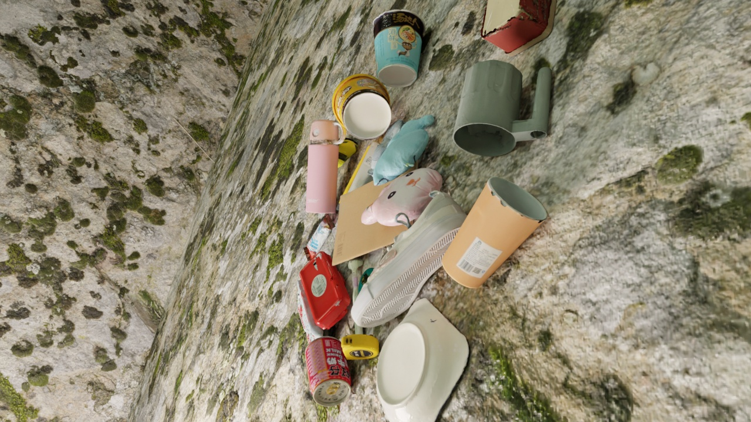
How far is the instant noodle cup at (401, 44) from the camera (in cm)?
106.3
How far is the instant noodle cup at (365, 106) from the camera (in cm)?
105.6
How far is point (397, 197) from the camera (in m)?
0.826
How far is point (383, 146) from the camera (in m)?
0.996
